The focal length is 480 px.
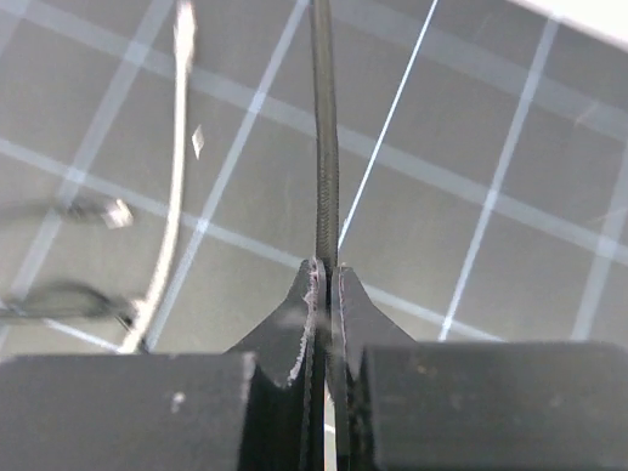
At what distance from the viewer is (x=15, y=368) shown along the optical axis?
0.116 ft

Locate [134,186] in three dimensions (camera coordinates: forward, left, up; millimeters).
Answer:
(378, 140, 39)

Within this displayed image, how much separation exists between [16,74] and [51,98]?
34mm

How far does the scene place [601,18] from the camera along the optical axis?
16.10 inches

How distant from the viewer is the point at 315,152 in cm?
38.5

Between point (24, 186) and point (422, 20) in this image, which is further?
point (422, 20)

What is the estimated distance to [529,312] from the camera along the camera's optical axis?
380 millimetres

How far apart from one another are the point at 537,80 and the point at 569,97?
32 millimetres

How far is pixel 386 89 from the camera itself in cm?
39.4

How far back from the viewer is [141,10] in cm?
39.3

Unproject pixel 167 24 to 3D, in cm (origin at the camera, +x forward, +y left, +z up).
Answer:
(39.3, 12.1, 17.4)

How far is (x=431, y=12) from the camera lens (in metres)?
0.404

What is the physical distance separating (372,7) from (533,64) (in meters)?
0.150

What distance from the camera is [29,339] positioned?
0.364 metres

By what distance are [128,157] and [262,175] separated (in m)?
0.106
